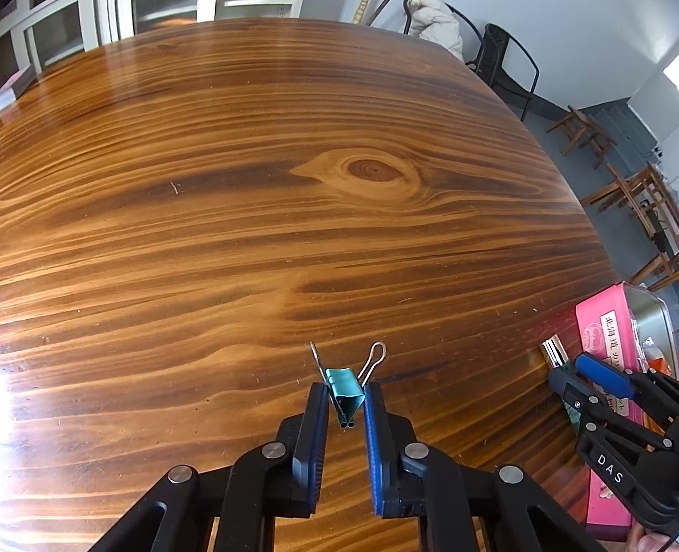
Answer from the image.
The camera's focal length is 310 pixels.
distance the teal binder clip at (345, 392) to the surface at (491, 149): 33.4 cm
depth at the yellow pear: not in the image
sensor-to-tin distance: 19.1 cm
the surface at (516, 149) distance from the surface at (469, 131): 8.3 cm
